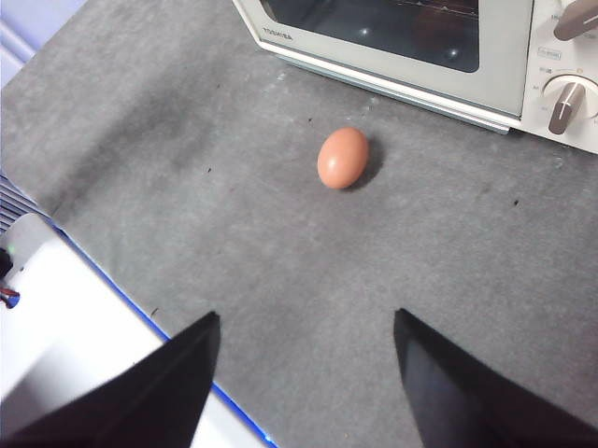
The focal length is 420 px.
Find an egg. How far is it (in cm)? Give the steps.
Location: (343, 153)
Edge pixels: (329, 185), (357, 129)
Apparent span = √((357 − 329)² + (185 − 129)²) = 63 px
Physical span ≈ 5.7 cm
Depth = focal length × physical span / apparent span = 420 × 5.7 / 63 = 38.0 cm
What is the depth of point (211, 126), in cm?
49.0
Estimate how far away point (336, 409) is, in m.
0.310
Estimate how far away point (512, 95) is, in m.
0.304
